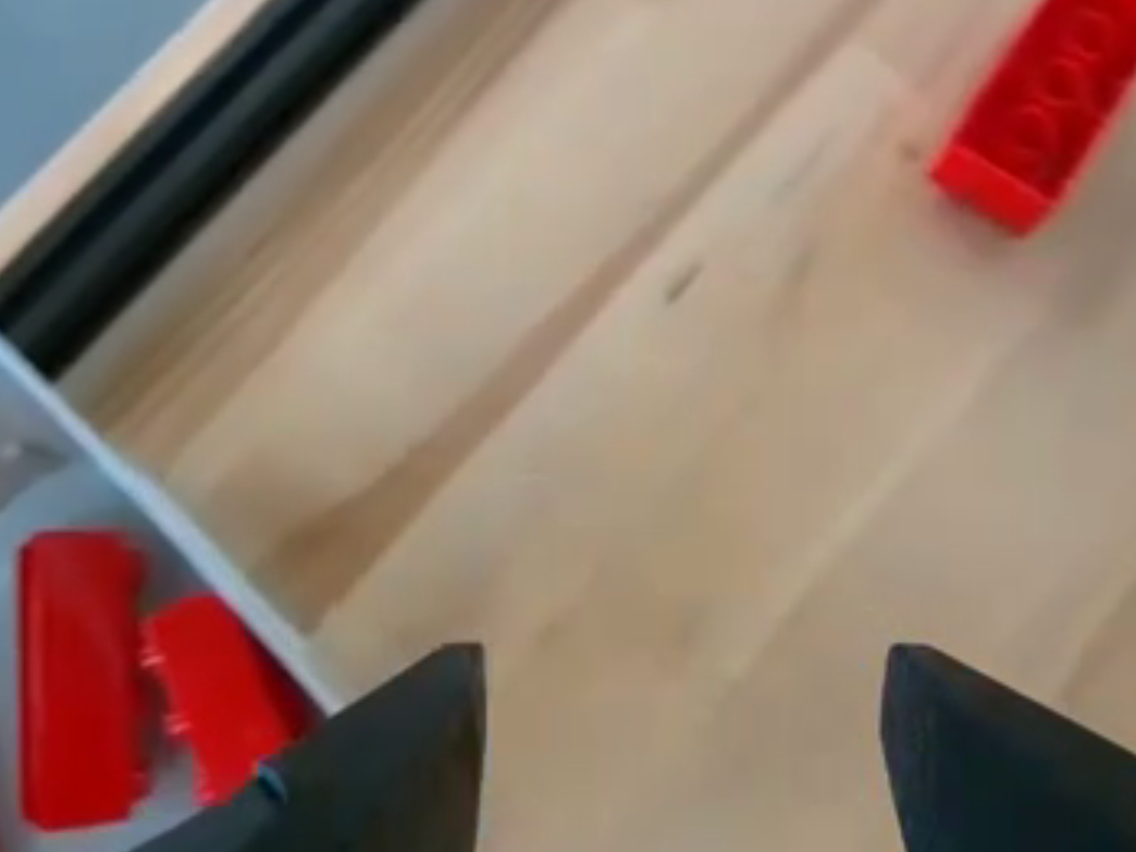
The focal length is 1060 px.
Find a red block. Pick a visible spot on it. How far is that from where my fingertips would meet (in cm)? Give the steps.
Where the fingertips would meet: pixel (703, 701), depth ≈ 11.0 cm
Red block: pixel (1042, 109), depth ≈ 26.6 cm
Forward = object depth − fingertip depth = 26.6 − 11.0 = 15.6 cm
Right of the fingertips ≈ 10.1 cm
Down from the fingertips ≈ -12.2 cm
Total distance = √(forward² + right² + down²) = √(15.6² + 10.1² + (-12.2)²) = 22.2 cm
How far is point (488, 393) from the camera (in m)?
0.277
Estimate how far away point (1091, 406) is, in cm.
27.7
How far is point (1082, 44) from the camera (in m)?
0.271
